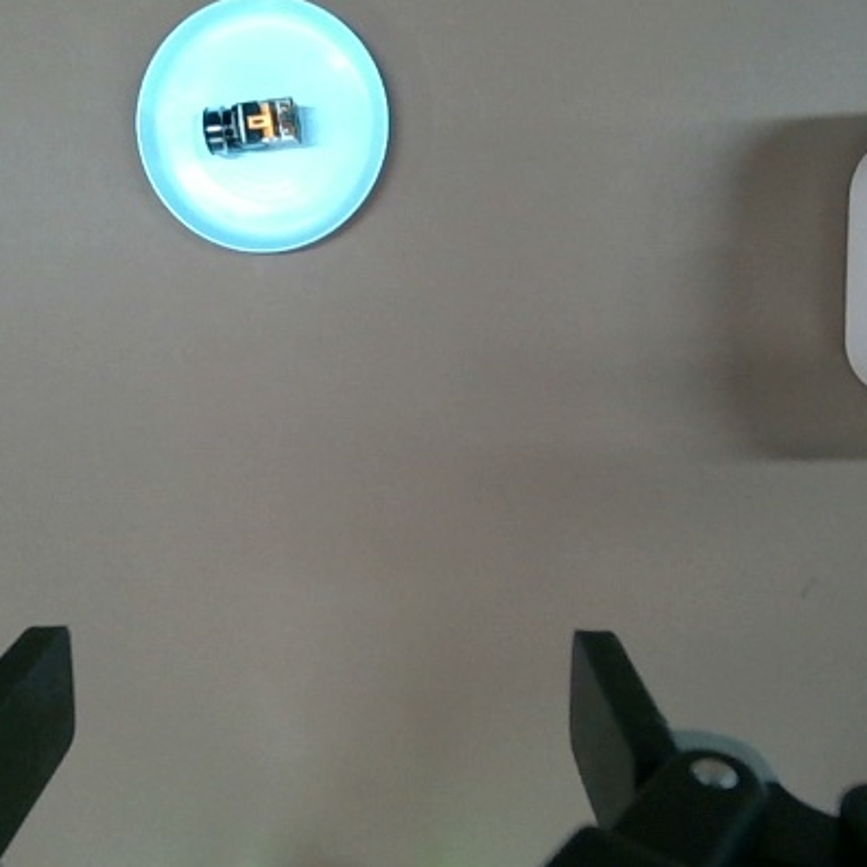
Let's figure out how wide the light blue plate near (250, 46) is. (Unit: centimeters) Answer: About 18.6 centimeters.
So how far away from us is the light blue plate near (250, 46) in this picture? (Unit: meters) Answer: About 0.622 meters.
